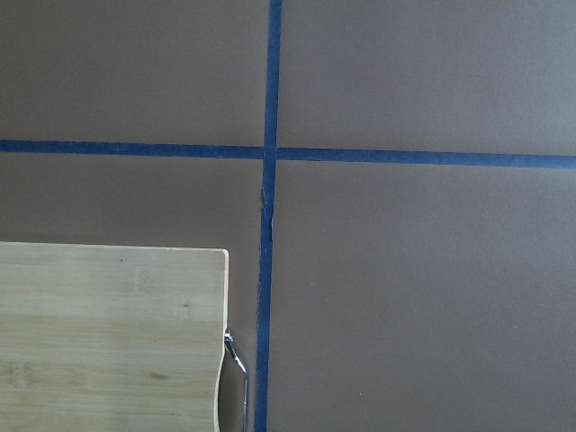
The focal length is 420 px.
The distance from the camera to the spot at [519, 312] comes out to 336 millimeters.
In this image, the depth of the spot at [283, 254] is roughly 338 millimeters.
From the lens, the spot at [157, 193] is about 339 millimeters away.
